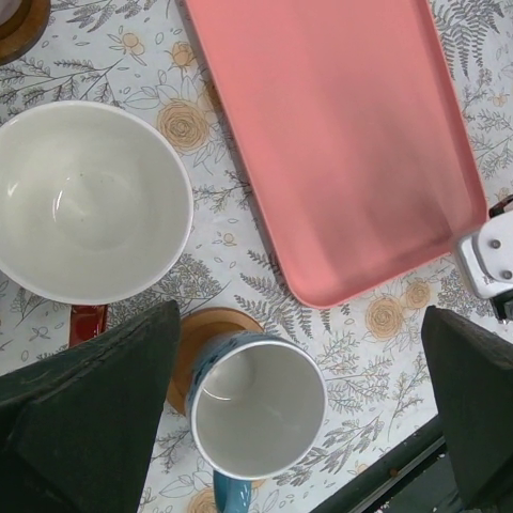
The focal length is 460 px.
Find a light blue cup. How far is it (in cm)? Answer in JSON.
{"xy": [257, 404], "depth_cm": 34.0}
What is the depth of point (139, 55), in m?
0.343
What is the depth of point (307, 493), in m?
0.395
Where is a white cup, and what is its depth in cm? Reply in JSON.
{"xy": [79, 201], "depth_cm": 31.2}
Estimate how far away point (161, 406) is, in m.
0.132
